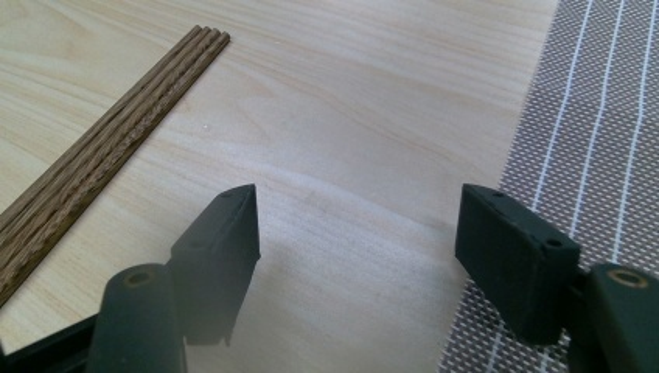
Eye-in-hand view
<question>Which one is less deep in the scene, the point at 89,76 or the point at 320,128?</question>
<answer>The nearer one is the point at 320,128.</answer>
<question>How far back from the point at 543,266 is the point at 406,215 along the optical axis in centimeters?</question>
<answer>5.3 centimetres.</answer>
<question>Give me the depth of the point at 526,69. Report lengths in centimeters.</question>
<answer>Somewhere near 14.2 centimetres.</answer>
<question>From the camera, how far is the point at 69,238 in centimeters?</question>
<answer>Estimated at 12.4 centimetres.</answer>
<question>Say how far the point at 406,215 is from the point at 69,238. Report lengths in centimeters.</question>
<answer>Around 12.4 centimetres.</answer>
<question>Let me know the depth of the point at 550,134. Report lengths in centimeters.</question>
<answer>Close to 12.6 centimetres.</answer>
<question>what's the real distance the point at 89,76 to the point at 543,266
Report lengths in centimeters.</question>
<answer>I get 19.7 centimetres.</answer>
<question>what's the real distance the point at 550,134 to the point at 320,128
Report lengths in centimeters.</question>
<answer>I get 8.7 centimetres.</answer>
